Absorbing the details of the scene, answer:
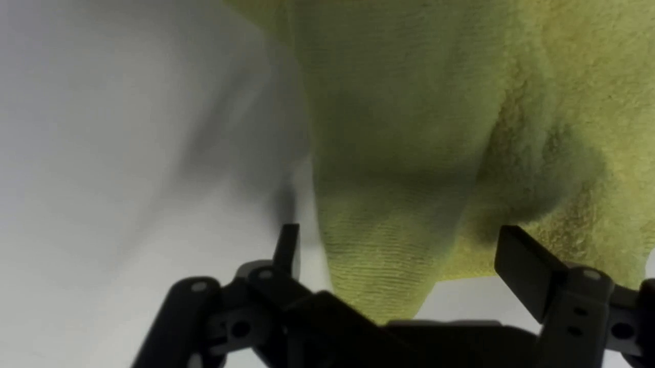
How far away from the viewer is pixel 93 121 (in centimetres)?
14.4

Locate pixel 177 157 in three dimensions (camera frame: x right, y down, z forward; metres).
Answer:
(-0.062, -0.011, 0.152)

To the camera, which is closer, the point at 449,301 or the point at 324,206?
the point at 324,206

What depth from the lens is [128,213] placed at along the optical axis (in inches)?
6.36

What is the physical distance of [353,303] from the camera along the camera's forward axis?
6.40 inches

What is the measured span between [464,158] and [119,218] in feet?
0.478

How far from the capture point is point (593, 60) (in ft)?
0.459

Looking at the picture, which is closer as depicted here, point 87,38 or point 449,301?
point 87,38

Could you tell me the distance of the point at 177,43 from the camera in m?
0.133

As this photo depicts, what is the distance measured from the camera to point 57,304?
0.181 metres

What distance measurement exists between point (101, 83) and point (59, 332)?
5.25 inches

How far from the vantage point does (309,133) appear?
0.480 feet

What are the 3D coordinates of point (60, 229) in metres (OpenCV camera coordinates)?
(-0.117, 0.019, 0.163)

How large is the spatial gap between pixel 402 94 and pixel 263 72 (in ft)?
0.170

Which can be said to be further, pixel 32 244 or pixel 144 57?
pixel 32 244

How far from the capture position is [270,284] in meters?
0.110

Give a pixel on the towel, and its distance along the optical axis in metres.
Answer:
[404,133], 0.139 metres

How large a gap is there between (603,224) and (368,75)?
115 millimetres
